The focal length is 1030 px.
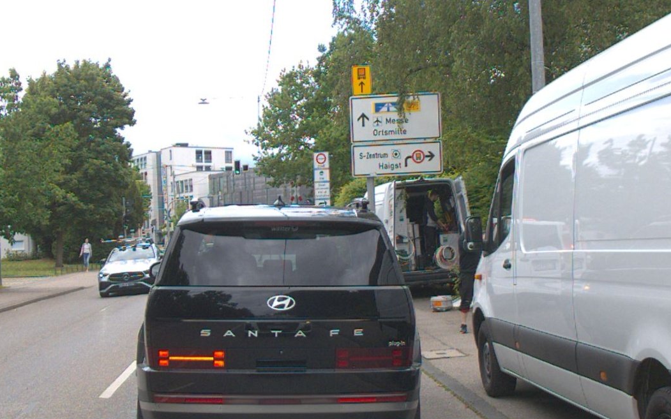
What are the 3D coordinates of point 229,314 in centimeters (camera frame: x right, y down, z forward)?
(-63, 60, 613)

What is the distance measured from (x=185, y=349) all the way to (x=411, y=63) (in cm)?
2019

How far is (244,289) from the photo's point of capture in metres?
6.03

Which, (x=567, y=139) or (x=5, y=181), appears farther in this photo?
(x=5, y=181)

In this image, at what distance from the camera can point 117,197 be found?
7018 cm

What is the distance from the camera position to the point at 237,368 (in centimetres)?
600

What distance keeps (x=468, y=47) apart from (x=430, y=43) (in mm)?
2340

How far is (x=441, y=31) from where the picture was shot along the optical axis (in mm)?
20927

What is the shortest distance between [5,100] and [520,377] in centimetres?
2884

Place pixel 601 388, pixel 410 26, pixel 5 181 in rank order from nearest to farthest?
pixel 601 388 < pixel 410 26 < pixel 5 181

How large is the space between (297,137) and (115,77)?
452 inches

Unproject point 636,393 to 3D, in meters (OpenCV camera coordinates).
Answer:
(1.73, 1.01, 6.01)

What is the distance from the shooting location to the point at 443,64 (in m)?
22.3

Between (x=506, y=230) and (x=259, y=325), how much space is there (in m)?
3.68

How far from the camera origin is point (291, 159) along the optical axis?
2654 inches

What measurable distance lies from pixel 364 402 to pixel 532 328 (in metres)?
2.45

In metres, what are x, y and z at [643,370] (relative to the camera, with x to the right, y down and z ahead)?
(1.70, 0.85, 5.78)

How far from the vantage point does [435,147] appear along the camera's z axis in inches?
905

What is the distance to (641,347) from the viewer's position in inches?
232

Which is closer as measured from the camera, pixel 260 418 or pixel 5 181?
pixel 260 418

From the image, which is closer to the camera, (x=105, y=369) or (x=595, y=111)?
(x=595, y=111)

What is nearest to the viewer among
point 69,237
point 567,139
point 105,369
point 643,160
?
point 643,160

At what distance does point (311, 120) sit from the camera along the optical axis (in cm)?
6558
